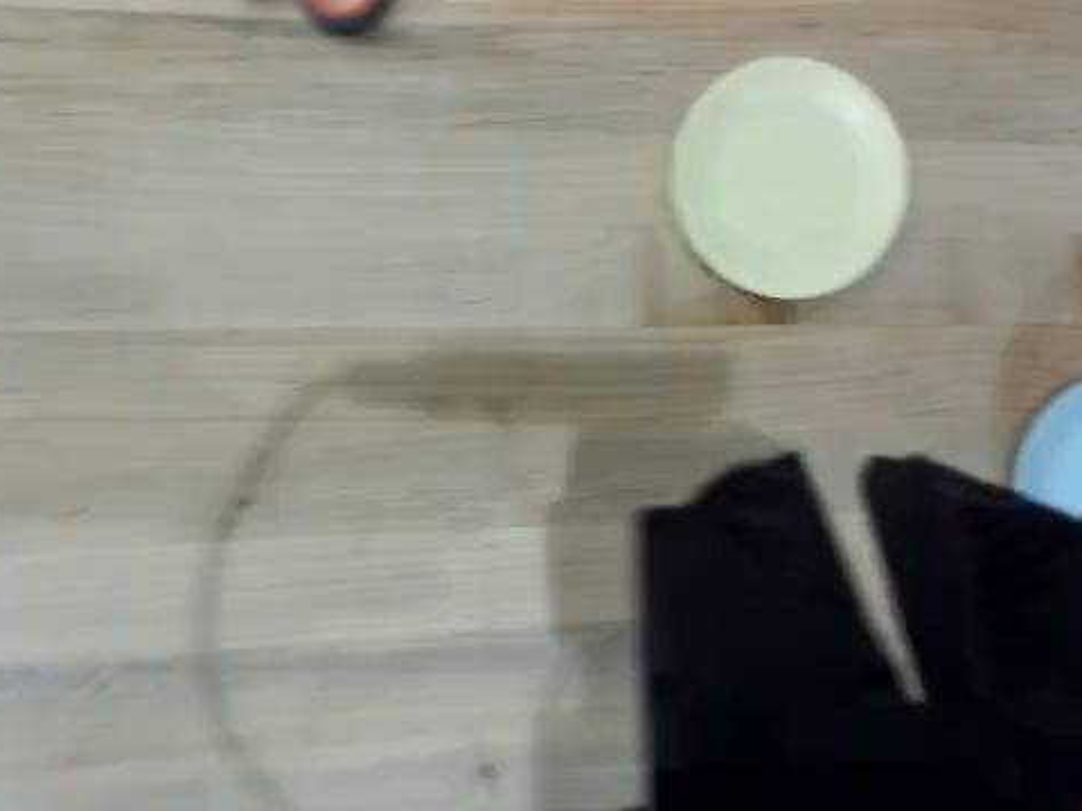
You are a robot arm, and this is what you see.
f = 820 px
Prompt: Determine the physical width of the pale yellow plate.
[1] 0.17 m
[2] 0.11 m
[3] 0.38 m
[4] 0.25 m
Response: [2] 0.11 m

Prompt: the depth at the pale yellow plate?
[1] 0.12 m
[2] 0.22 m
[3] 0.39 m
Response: [3] 0.39 m

